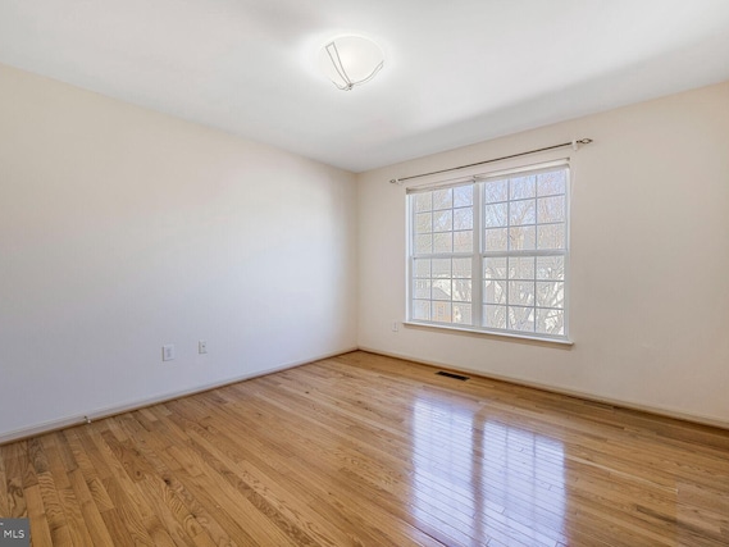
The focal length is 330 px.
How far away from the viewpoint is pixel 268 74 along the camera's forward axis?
2.19 metres

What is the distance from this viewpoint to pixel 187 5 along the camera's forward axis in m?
1.60

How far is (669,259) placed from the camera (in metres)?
2.58

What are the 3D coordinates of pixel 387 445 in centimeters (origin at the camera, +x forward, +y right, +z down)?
(210, 14, 110)

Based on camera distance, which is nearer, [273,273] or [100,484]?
[100,484]

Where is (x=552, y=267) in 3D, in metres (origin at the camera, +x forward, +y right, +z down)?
(3.13, 1.74, -0.06)

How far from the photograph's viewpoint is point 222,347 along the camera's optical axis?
311 cm

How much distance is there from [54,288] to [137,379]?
909 millimetres

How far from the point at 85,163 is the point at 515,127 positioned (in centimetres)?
358

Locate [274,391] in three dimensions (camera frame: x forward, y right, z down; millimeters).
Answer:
(2991, -838, 1091)

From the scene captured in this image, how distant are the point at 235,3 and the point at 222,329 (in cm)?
253

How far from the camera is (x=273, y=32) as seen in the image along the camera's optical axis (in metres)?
1.79

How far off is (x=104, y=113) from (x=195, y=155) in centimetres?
68

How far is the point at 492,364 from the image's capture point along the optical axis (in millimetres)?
3404

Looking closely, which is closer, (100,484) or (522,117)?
(100,484)

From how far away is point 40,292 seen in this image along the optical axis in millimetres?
2127

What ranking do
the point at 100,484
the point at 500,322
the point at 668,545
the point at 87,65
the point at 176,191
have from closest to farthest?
the point at 668,545 → the point at 100,484 → the point at 87,65 → the point at 176,191 → the point at 500,322

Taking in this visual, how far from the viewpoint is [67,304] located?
7.33 ft

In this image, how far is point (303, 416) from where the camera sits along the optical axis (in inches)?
97.7

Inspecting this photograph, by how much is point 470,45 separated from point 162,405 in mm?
3426

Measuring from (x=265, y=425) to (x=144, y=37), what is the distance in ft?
8.37

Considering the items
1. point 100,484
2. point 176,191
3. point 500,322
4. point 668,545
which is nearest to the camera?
point 668,545

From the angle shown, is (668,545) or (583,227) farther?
(583,227)
